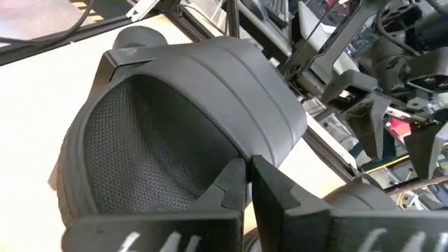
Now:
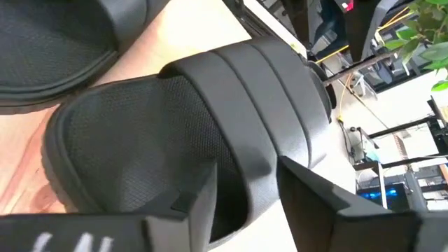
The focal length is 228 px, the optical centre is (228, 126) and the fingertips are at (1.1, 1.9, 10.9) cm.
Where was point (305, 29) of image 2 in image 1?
[373, 147]
